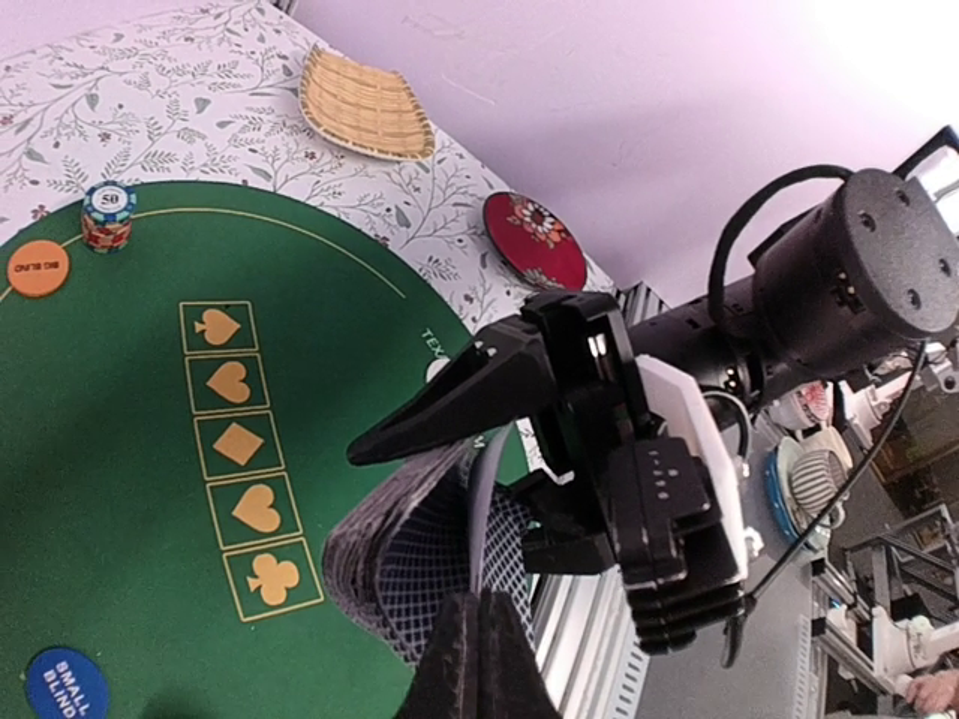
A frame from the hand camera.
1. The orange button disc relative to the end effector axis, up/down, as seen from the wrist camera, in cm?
up: 2.7 centimetres
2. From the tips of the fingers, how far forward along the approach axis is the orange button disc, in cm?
20.2 centimetres
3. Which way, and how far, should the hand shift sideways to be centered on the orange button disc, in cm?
left: 31.0 centimetres
